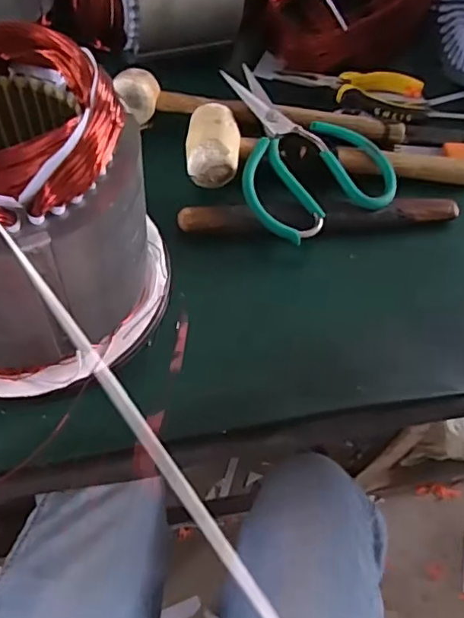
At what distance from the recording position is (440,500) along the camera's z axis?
1.17 metres

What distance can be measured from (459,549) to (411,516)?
103mm

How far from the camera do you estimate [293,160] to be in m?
0.49

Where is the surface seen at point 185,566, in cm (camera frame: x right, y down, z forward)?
(-8.9, 49.4, 107.9)

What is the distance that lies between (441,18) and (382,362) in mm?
435

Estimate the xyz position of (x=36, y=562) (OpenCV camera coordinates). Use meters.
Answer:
(-0.176, 0.228, 0.501)

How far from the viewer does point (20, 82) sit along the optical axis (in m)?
0.33

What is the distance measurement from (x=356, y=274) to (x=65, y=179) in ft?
0.89

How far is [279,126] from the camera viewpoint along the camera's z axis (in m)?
0.49

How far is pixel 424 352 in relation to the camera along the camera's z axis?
436 mm

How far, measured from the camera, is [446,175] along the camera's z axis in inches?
20.08

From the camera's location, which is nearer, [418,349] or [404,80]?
[418,349]

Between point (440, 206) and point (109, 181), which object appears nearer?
point (109, 181)

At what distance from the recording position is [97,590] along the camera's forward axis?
0.49 meters

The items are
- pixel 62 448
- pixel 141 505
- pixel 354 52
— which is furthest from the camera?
pixel 354 52

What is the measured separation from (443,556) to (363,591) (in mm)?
710

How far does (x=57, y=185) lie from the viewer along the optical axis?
0.26m

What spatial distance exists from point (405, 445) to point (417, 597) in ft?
1.32

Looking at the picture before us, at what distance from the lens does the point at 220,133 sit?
0.47 m

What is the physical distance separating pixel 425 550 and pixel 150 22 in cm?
105.9

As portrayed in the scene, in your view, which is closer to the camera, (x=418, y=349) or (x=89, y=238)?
(x=89, y=238)

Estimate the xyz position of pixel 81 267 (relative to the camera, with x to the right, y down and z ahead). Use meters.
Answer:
(-0.079, -0.021, 0.291)

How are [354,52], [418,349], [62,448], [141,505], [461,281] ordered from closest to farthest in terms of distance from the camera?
1. [62,448]
2. [418,349]
3. [461,281]
4. [141,505]
5. [354,52]
